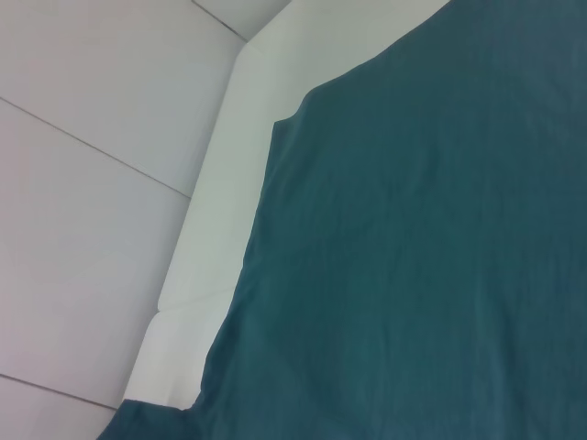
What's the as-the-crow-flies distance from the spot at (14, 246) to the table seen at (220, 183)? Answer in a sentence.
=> The spot at (14, 246) and the table seen at (220, 183) sit about 31.8 cm from each other.
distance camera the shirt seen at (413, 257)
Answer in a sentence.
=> In this image, the depth of the shirt seen at (413, 257) is roughly 47.0 cm.
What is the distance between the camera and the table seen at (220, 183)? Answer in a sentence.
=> The distance between the lens and the table seen at (220, 183) is 91.8 cm.
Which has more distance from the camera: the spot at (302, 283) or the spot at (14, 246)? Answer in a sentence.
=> Checking the spot at (14, 246) against the spot at (302, 283), the farther from the camera turns out to be the spot at (14, 246).
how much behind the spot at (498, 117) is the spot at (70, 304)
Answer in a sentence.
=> The front-to-back separation from the spot at (498, 117) back to the spot at (70, 304) is 38.3 cm.
